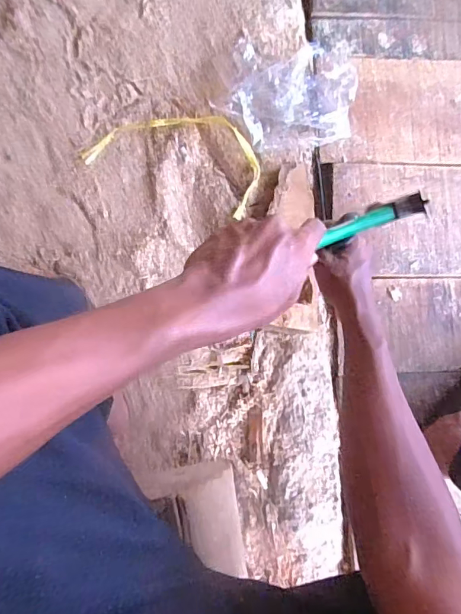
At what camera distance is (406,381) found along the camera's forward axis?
27.92 inches

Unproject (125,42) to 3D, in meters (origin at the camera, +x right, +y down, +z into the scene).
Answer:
(-0.175, -0.442, 0.755)

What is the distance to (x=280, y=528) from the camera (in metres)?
0.680

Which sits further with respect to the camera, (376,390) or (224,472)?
(224,472)

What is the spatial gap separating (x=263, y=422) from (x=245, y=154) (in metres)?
0.423

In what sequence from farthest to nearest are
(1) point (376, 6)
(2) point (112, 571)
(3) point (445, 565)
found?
(1) point (376, 6) → (2) point (112, 571) → (3) point (445, 565)

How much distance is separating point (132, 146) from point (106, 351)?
568mm

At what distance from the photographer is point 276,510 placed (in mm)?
685

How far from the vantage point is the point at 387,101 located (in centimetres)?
75.7

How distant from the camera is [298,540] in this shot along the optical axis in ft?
2.229

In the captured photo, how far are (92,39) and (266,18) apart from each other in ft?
0.954

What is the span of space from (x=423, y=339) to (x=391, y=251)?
0.487 ft

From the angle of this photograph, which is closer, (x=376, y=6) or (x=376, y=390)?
(x=376, y=390)

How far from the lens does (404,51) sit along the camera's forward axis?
2.530 feet

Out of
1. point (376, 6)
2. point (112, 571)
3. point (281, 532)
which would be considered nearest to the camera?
point (112, 571)

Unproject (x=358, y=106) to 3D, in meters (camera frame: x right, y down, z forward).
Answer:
(0.210, -0.330, 0.751)

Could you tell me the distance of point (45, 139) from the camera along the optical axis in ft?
2.419

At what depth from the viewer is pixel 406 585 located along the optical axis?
32.3cm

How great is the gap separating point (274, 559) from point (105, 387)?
537 millimetres

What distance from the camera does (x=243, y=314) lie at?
12.52 inches

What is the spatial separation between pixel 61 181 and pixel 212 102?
278mm

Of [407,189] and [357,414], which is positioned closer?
[357,414]

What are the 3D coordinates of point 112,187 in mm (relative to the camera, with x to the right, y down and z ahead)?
(-191, -194, 735)
